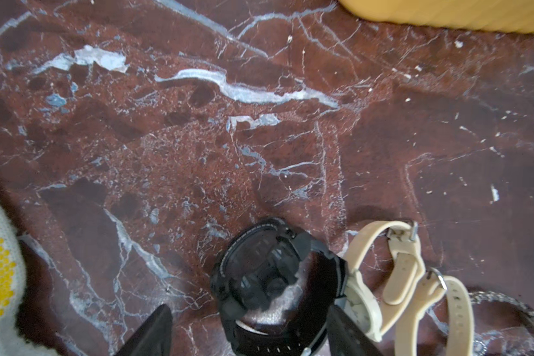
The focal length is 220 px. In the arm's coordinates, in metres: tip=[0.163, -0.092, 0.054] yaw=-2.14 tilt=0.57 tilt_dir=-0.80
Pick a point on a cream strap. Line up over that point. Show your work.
Cream strap: pixel (374, 317)
Going straight down, the gripper lands at: (240, 283)
Error right in the image ≈ 0.070 m
Error up in the image ≈ -0.011 m
Image right, in the arm's axes = (cos(yaw), sin(yaw)) = (cos(-2.14), sin(-2.14)) = (-0.539, -0.842)
Image up, in the arm's axes = (-sin(yaw), cos(yaw)) = (0.842, -0.539)
Move = error right * image right + error up * image up = 0.070 * (-0.539, -0.842) + (-0.011) * (0.842, -0.539) = (-0.047, -0.053) m
Goal = tip + move = (0.163, -0.092) + (-0.047, -0.053) = (0.116, -0.145) m
Length of the move = sqrt((-0.047)^2 + (-0.053)^2) = 0.071 m
Lined up before moving (within 0.02 m)? 0.071 >= 0.02, so no
